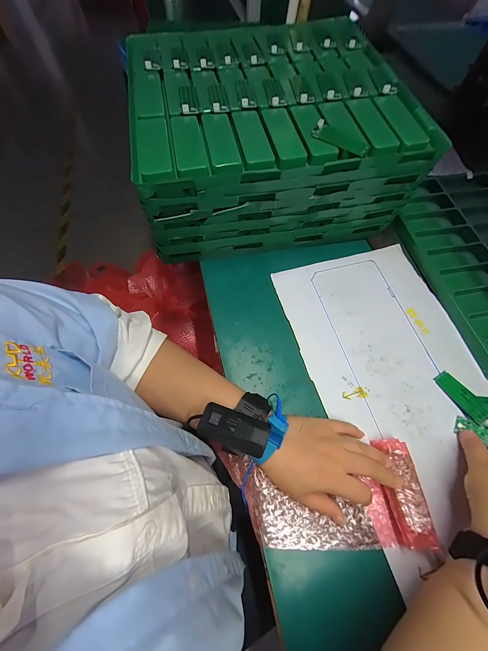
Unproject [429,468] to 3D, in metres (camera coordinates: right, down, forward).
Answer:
(0.222, 0.171, 0.305)

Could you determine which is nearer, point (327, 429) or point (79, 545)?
point (79, 545)

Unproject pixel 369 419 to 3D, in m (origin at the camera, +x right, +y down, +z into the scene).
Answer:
(0.164, 0.123, 0.333)

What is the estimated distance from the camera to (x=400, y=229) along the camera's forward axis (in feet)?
1.474

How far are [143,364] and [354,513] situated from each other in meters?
0.293

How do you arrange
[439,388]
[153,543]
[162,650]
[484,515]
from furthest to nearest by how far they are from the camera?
[439,388], [484,515], [153,543], [162,650]

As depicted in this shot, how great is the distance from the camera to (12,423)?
0.453 feet

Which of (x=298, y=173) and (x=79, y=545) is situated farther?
(x=298, y=173)

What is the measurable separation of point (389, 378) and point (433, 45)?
106.7cm

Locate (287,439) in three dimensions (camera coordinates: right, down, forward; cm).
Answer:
(4.8, 12.5, 28.0)

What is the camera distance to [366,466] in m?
0.270

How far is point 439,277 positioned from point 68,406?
516mm

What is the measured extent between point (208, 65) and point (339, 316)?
42.9cm

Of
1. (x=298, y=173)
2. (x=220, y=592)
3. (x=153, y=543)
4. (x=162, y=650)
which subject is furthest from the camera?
(x=298, y=173)

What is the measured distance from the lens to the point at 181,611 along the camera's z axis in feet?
0.487

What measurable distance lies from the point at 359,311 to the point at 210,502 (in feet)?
1.075

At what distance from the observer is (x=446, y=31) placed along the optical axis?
73.3cm

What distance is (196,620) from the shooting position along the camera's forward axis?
156 mm

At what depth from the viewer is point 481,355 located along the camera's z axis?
35.9cm

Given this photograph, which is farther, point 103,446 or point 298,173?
point 298,173

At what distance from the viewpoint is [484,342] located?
1.203 ft

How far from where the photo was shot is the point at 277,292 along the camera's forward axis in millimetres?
408

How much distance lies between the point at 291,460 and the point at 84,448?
199 millimetres
